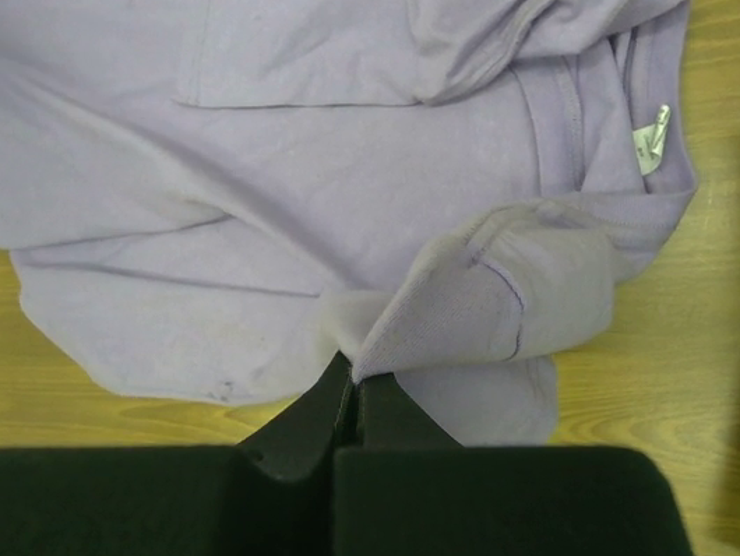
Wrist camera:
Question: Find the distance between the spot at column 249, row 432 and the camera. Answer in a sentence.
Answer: In camera coordinates, the spot at column 249, row 432 has a depth of 0.385m.

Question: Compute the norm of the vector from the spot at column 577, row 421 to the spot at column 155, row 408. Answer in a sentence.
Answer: distance from the spot at column 577, row 421 to the spot at column 155, row 408 is roughly 0.300m

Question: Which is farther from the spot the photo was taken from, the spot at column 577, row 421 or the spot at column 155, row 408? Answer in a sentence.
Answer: Of the two, the spot at column 577, row 421 and the spot at column 155, row 408, the farther is the spot at column 155, row 408.

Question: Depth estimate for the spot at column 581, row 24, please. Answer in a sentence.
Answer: The z-distance from the camera to the spot at column 581, row 24 is 0.269m.

